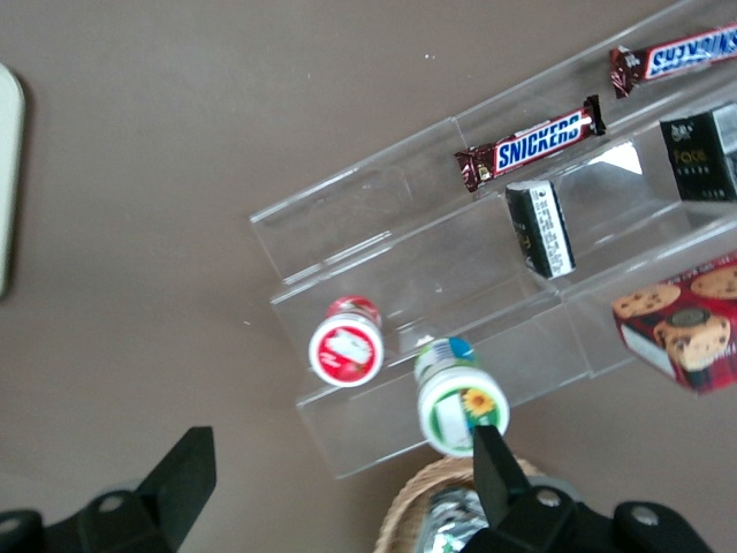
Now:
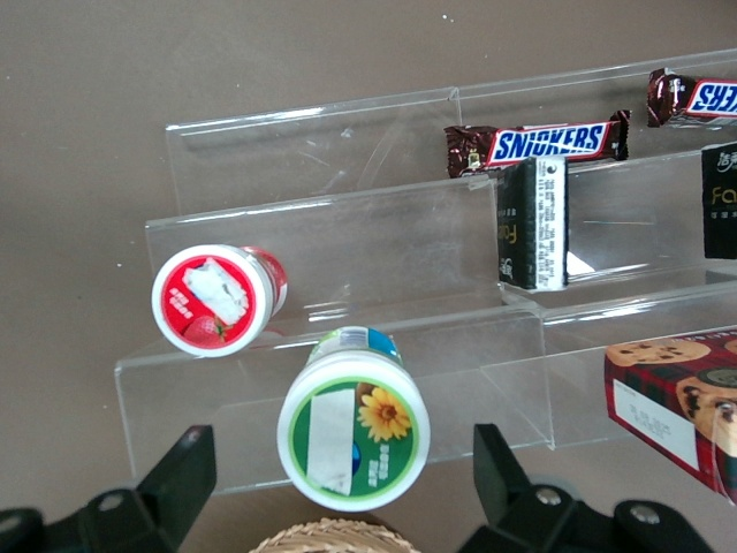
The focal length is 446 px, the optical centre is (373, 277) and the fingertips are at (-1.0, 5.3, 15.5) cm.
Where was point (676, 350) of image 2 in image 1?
[658, 297]
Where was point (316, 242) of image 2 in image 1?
[389, 278]
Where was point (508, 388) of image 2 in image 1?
[551, 348]
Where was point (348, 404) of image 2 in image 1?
[456, 402]
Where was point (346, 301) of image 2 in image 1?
[422, 312]
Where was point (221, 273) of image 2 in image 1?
[348, 335]
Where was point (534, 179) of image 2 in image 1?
[531, 204]
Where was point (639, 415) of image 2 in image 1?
[640, 347]
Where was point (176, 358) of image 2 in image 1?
[334, 390]
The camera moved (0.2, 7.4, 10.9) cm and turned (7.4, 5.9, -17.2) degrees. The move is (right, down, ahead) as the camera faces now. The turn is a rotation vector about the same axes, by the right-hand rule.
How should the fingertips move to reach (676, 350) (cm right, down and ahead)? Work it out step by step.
Match in image 1: (658, 297)
Lens distortion: small
Corrected for the turn = (658, 297) rotated by (-7.4, -5.9, 17.2) degrees = (578, 427)
Shift in x = 578 − 676 = -98 px
Pixels from centre = 578 − 373 = 205 px
Depth = (focal length × move right − pixels from centre × move ahead) / shift = (446 × 0.2 − 205 × 10.9) / (-98) = (89.2 − 2234.5) / (-98) = -2145.3 / (-98) = 21.9 cm
Right of the camera ≈ 15.1 cm
Down from the camera ≈ 3.7 cm
From the fingertips = (right, down, depth) − fingertips = (15.1, 3.7, 21.9) − (-1.0, 5.3, 15.5) = (16.1, -1.6, 6.4) cm
Is that point where the fingertips would close? no
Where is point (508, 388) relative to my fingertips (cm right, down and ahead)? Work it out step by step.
Match in image 1: (551, 348)
Lens distortion: small
Corrected for the turn = (551, 348) rotated by (-7.4, -5.9, 17.2) degrees = (468, 448)
Shift in y = 448 − 388 = 60 px
Pixels from centre = 448 − 277 = 171 px
Depth = (focal length × move down − pixels from centre × move ahead) / shift = (446 × 7.4 − 171 × 10.9) / 60 = (3300.4 − 1863.9) / 60 = 1436.5 / 60 = 23.9 cm
Right of the camera = (x − centre x) × depth / focal length = (508 − 373) × 23.9 / 446 = 7.2 cm
Down from the camera = (y − centre y) × depth / focal length = (388 − 277) × 23.9 / 446 = 5.9 cm
From the fingertips = (right, down, depth) − fingertips = (7.2, 5.9, 23.9) − (-1.0, 5.3, 15.5) = (8.2, 0.6, 8.4) cm
Is that point where the fingertips would close? no
